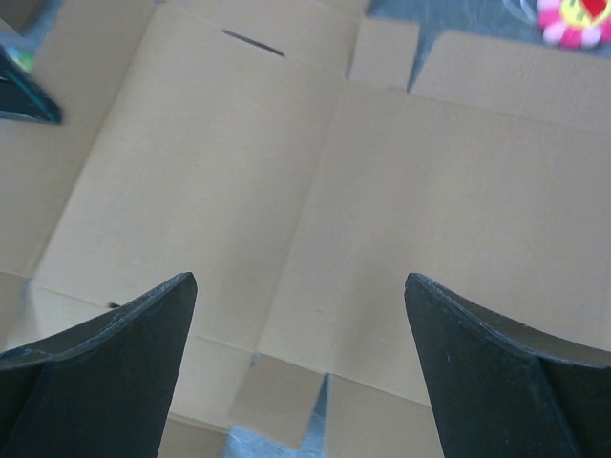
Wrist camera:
sideways alignment to the box at (220,152)	75 mm left
end effector to the slit at (227,32) axial	322 mm
the slit at (227,32) L-R distance from jaws	74 mm left
the box at (220,152) along-axis offset from the gripper tips	201 mm
